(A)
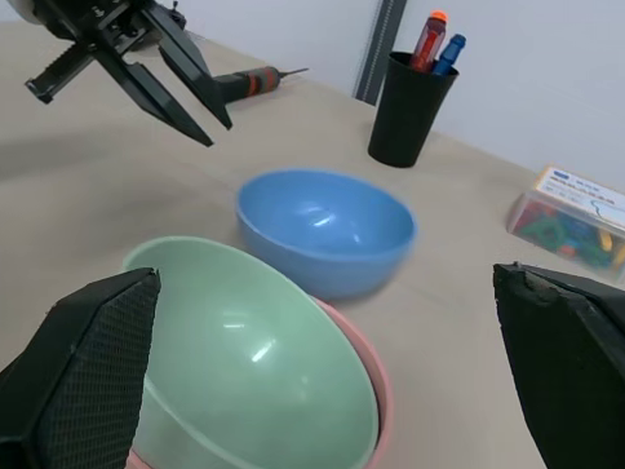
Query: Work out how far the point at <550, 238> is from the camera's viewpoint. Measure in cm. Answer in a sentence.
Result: I'd say 52.6 cm.
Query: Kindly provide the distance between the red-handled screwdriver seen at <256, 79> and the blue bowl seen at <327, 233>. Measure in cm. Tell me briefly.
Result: Best guess: 36.0 cm.
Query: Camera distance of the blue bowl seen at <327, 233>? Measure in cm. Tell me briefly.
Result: About 42.1 cm.
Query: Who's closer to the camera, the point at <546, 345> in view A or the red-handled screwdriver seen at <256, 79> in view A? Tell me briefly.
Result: The point at <546, 345> in view A.
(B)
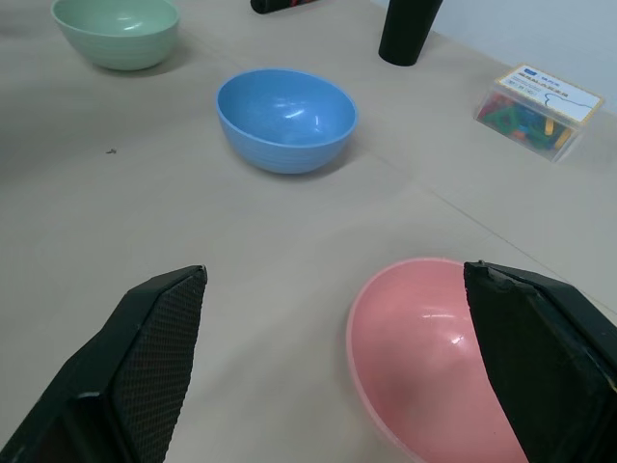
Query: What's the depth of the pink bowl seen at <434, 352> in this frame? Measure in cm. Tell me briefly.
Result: Looks like 26.5 cm.
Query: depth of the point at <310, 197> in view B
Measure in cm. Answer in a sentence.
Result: It's about 35.5 cm away.
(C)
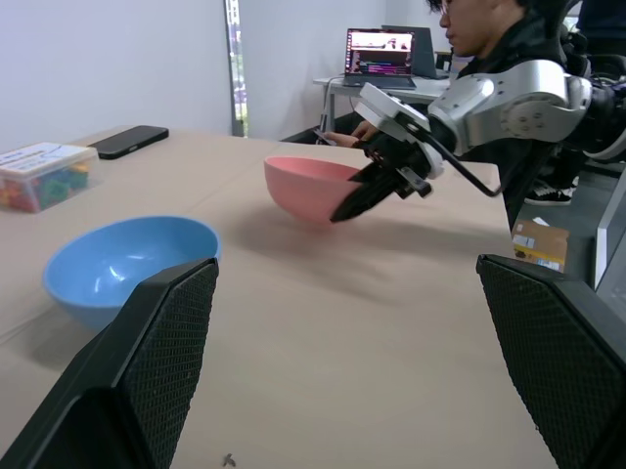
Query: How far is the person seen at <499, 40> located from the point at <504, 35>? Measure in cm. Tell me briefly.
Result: Somewhere around 1.3 cm.
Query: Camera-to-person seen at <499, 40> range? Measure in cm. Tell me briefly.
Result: 85.5 cm or so.
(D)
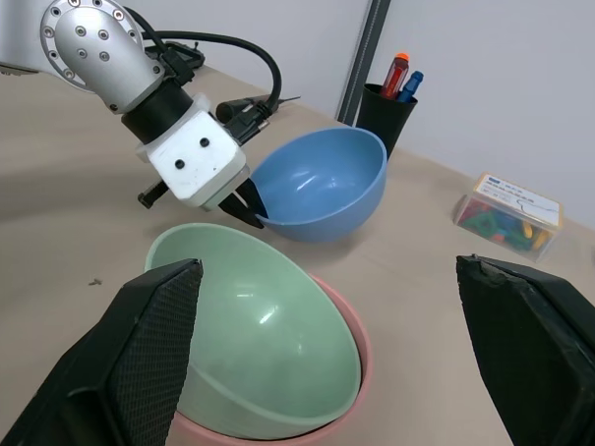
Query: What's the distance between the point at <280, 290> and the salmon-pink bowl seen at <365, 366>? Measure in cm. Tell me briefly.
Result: Close to 8.3 cm.
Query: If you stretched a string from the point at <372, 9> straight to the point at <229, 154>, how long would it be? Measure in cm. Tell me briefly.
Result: ~76.2 cm
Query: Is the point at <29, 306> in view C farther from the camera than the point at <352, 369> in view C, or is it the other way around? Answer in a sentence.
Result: The point at <29, 306> in view C is the farther one.
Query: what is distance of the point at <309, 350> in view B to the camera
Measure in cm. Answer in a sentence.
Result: Its depth is about 25.9 cm.
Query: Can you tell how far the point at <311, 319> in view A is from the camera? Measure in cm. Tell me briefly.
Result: Roughly 29.0 cm.
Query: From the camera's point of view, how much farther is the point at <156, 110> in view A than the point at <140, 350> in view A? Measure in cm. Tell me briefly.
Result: 20.6 cm, approximately.
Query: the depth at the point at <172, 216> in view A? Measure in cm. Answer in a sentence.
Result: The depth is 41.3 cm.
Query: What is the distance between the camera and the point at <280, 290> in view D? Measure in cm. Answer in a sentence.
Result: The camera is 29.3 cm from the point at <280, 290> in view D.
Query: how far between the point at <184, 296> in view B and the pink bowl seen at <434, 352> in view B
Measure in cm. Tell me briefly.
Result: Roughly 22.6 cm in a straight line.
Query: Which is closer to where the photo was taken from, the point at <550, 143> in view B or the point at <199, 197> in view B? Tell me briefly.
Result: The point at <199, 197> in view B, I think.
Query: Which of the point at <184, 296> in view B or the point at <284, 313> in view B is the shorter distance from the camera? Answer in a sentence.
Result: The point at <184, 296> in view B is closer to the camera.
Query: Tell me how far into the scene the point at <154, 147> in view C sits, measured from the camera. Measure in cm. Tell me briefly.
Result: Approximately 74.5 cm.
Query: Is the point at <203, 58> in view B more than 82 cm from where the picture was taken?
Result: no
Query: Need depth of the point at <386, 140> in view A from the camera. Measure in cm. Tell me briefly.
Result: Somewhere near 60.2 cm.
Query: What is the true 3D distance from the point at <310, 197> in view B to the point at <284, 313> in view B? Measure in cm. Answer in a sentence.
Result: That's roughly 12.4 cm.
